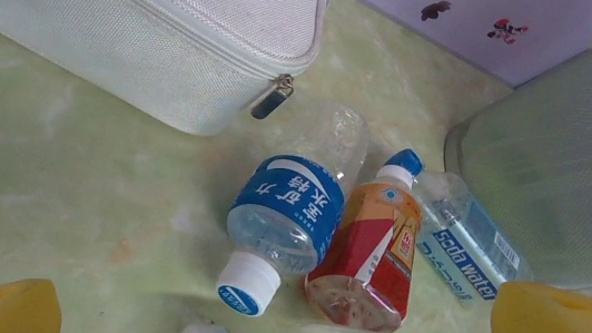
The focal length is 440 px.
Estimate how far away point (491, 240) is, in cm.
36.6
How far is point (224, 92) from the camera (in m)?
0.256
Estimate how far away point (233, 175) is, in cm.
30.6
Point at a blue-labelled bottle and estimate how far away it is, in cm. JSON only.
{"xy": [285, 214], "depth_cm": 24.0}
